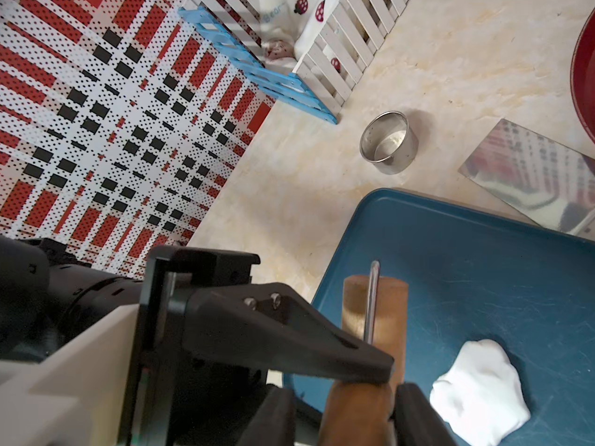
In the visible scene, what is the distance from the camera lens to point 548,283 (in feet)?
0.783

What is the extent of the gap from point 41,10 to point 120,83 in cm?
12.3

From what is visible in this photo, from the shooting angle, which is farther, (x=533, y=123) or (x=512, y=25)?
(x=512, y=25)

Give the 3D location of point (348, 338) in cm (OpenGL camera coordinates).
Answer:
(2.1, -4.3, -12.1)

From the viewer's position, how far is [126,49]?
599mm

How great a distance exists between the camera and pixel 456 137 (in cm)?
35.7

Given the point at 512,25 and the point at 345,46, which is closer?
the point at 512,25

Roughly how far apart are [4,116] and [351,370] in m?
0.686

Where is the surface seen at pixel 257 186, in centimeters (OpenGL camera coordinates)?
(-7.1, 6.5, -61.7)

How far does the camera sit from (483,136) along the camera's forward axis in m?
0.333

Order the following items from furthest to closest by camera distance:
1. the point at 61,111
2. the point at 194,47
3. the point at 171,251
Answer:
the point at 194,47
the point at 61,111
the point at 171,251

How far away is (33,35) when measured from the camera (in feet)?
1.778

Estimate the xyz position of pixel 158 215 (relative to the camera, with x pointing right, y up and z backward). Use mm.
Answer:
(-295, 13, -731)

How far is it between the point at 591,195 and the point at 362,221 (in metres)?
0.235

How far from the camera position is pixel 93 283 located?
0.600 feet

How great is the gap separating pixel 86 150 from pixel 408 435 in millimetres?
704

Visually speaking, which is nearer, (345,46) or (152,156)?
(345,46)

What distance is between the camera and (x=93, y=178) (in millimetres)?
648

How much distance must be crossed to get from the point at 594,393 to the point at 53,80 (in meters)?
0.784

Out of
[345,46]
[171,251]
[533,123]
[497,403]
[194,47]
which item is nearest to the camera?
[171,251]

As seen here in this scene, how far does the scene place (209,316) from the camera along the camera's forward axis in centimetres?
12.6

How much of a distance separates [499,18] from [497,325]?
0.361 meters

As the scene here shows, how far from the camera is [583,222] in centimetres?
24.0
